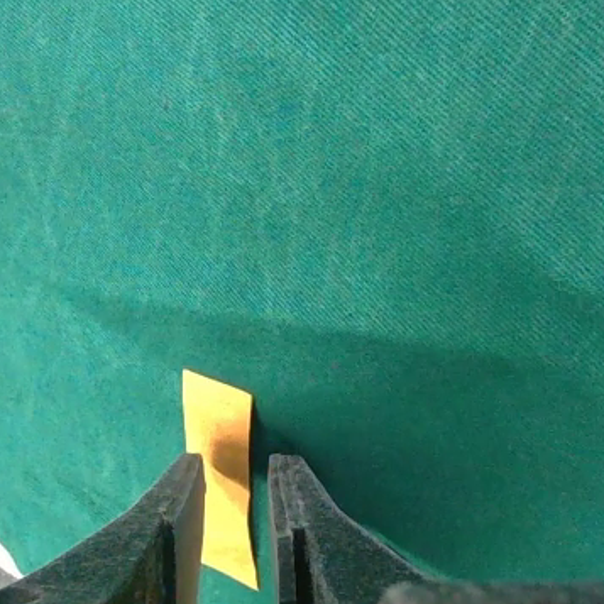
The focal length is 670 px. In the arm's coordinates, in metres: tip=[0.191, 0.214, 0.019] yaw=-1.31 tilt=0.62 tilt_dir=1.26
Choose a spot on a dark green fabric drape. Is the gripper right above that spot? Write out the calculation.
Dark green fabric drape: pixel (479, 222)
Going straight down, the gripper lands at: (246, 457)
Offset right in the picture ≈ 0.042 m
Offset up in the picture ≈ 0.062 m
Picture right, in the arm's axes = (cos(yaw), sin(yaw)) = (cos(-1.31), sin(-1.31)) = (0.258, -0.966)
Picture up, in the arm's axes = (-sin(yaw), cos(yaw)) = (0.966, 0.258)
Move = offset right · picture right + offset up · picture up = 0.042 · (0.258, -0.966) + 0.062 · (0.966, 0.258) = (0.071, -0.025) m
Goal = tip + move = (0.191, 0.214) + (0.071, -0.025) = (0.262, 0.189) m
Length of the move = √(0.071² + (-0.025)²) = 0.075 m
Lined up (within 0.02 m)? 0.075 ≥ 0.02, so no
